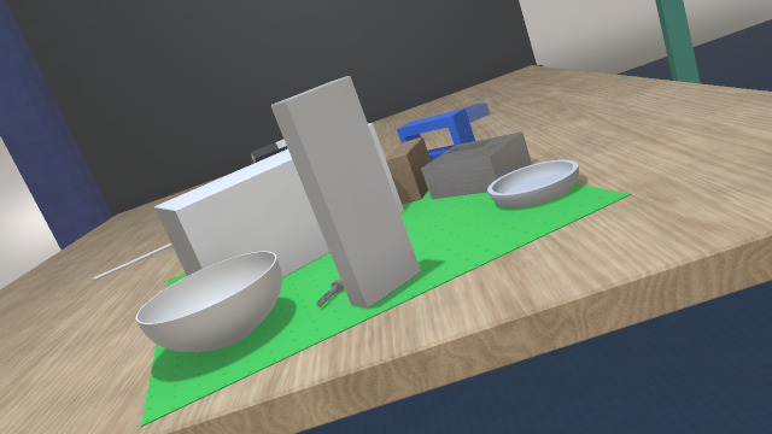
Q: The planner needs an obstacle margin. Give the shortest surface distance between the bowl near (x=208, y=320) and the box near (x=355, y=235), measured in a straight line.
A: roughly 4.7 cm
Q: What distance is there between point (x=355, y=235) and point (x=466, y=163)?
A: roughly 20.7 cm
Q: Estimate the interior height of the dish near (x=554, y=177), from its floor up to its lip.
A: roughly 1.2 cm
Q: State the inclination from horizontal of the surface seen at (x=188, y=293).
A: roughly 76 degrees
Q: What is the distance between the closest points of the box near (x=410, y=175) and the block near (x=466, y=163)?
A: roughly 1.6 cm
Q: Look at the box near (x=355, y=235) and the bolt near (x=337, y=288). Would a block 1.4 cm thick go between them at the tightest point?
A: yes
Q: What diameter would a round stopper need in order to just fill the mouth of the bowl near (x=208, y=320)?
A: roughly 10.7 cm
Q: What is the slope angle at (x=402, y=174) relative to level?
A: roughly 90 degrees
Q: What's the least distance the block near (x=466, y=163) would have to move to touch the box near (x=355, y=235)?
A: roughly 15.8 cm
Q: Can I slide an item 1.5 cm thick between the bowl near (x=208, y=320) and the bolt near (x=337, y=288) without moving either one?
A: yes
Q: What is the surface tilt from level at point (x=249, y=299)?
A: roughly 82 degrees
